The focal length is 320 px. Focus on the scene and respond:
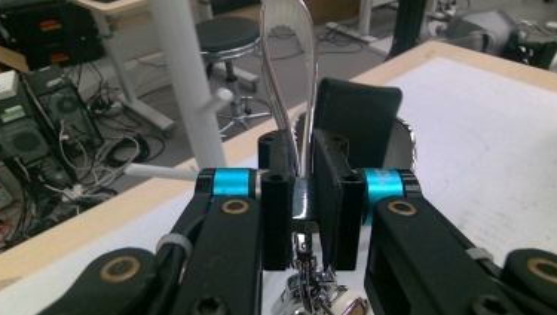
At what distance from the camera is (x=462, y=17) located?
1.852 m

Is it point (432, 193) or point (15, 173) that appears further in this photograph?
point (15, 173)

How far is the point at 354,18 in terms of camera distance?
2759mm

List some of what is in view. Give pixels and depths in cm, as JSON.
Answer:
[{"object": "post", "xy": [180, 66], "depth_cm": 17.5}]

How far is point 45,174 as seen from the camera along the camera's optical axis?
4.198 feet

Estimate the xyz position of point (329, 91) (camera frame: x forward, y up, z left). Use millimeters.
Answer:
(280, 57, -44)

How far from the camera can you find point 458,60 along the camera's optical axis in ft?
2.114

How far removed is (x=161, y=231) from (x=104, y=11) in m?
1.051

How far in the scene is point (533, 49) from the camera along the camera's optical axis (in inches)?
68.27

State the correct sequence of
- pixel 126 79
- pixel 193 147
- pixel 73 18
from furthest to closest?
pixel 73 18, pixel 126 79, pixel 193 147

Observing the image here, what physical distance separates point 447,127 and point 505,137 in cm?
7.3

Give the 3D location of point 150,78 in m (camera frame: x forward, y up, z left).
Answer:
(2.100, 0.525, 0.843)

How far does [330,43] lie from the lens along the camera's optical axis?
7.942ft

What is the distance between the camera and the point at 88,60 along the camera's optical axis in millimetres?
2400

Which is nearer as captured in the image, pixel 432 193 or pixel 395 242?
pixel 395 242

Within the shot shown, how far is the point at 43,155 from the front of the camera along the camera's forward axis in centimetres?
124.2

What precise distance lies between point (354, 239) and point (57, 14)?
8.985 feet

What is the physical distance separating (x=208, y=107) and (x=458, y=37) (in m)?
2.162
